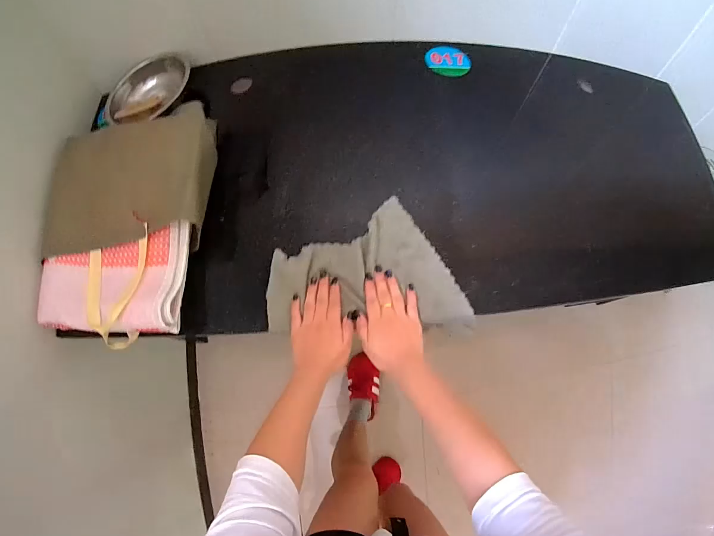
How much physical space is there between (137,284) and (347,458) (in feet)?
2.053

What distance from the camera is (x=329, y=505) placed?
0.630 m

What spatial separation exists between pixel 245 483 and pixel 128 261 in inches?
16.60

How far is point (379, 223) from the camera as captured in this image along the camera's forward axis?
1.872 ft

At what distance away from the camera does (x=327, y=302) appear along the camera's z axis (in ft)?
1.776

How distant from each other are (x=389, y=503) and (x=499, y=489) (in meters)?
0.514

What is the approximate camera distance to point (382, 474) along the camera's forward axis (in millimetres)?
1138

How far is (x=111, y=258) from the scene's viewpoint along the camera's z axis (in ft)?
1.722

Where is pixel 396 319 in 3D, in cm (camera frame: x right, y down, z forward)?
(5.6, 7.4, 52.1)

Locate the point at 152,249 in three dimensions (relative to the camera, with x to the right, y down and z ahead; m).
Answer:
(-0.328, -0.031, 0.526)

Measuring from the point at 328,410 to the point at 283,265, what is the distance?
1803mm

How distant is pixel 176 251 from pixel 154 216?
0.225 ft

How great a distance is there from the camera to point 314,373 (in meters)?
0.457

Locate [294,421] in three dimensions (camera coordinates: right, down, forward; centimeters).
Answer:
(-7.1, 17.2, 38.4)

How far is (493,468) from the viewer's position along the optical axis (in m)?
0.300

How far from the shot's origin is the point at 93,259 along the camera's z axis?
0.517 m

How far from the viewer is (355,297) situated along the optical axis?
54.1 cm
